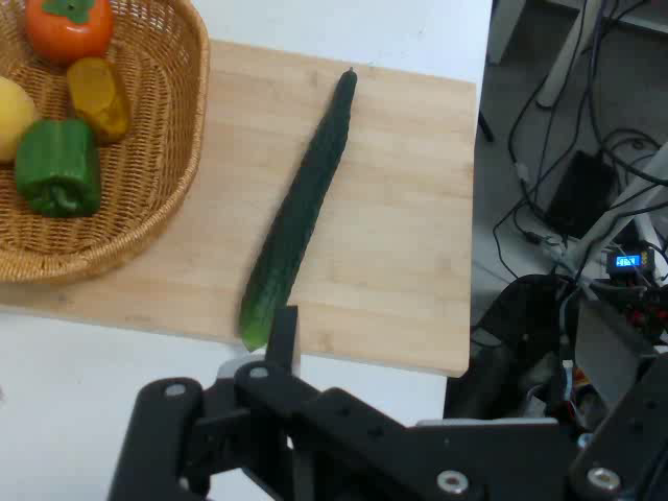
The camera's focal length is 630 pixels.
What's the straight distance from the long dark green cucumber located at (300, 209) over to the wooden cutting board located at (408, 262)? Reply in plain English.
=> The segment joining the long dark green cucumber located at (300, 209) and the wooden cutting board located at (408, 262) has a length of 12.1cm.
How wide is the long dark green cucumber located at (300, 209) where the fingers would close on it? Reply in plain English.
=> The real width of the long dark green cucumber located at (300, 209) is roughly 3.8cm.
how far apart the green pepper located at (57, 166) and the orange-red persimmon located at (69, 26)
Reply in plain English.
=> The green pepper located at (57, 166) and the orange-red persimmon located at (69, 26) sit about 17.2cm from each other.
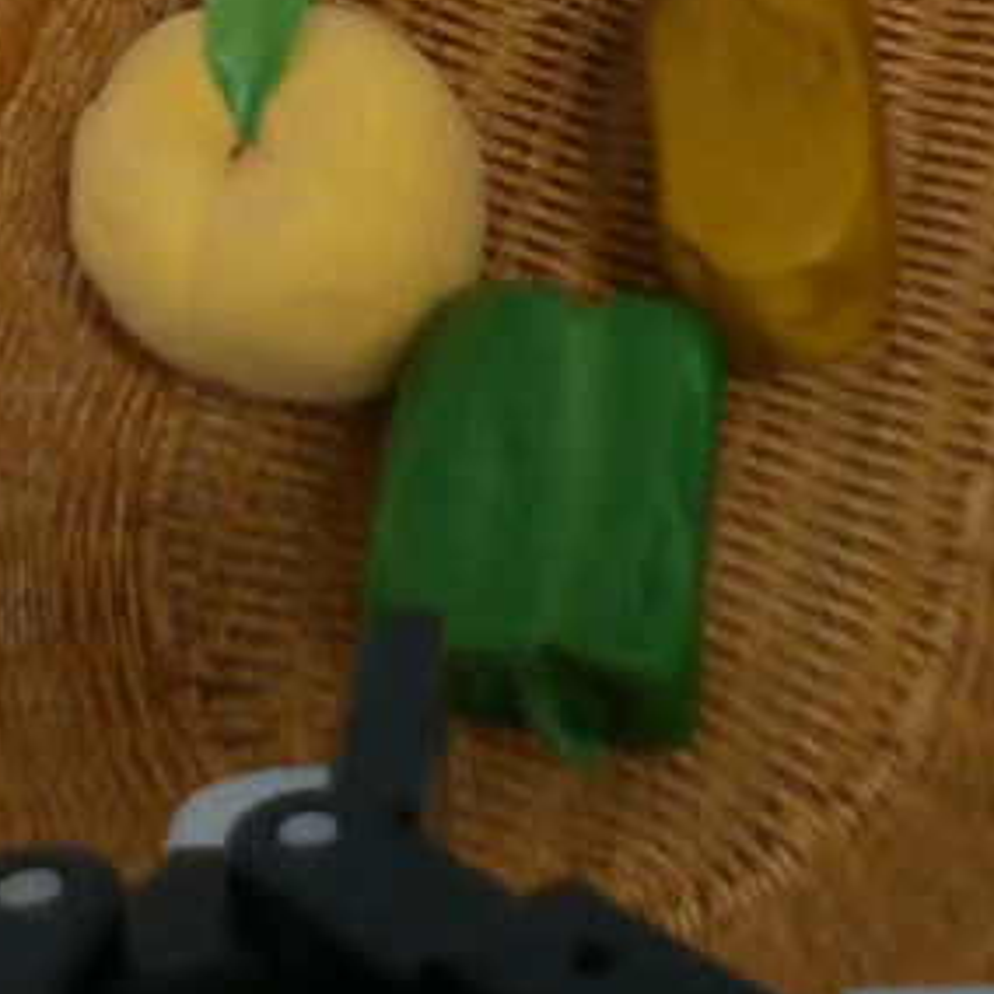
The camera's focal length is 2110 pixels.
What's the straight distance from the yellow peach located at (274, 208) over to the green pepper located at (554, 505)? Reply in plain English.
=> The segment joining the yellow peach located at (274, 208) and the green pepper located at (554, 505) has a length of 7.7cm.
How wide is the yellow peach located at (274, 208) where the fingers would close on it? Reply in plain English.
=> The real width of the yellow peach located at (274, 208) is roughly 7.9cm.
